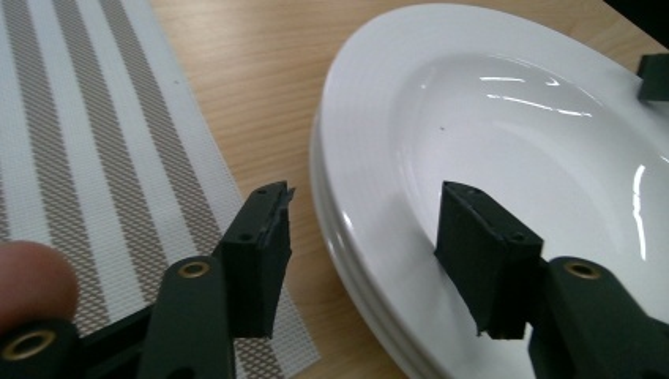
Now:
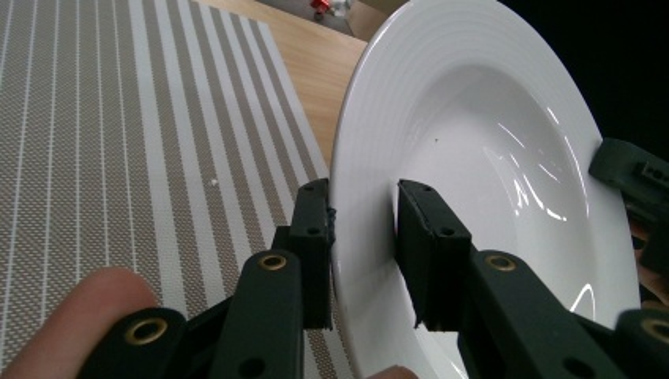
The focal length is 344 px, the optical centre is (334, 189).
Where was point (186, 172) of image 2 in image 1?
out of view
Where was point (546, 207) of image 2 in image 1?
out of view
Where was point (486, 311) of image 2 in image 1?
on the gripper
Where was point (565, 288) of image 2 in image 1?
out of view
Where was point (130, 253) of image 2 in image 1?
out of view
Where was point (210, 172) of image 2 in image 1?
out of view
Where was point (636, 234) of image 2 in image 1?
out of view
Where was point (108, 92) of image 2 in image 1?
out of view
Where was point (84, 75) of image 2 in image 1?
out of view
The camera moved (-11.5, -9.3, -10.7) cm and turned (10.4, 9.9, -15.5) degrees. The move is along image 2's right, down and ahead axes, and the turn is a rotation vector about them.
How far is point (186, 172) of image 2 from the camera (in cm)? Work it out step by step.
In image 1: out of view, so can't triangulate
Depth by eye ≈ 23.8 cm
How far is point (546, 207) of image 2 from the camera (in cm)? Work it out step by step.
In image 1: out of view, so can't triangulate
Depth by eye ≈ 19.3 cm
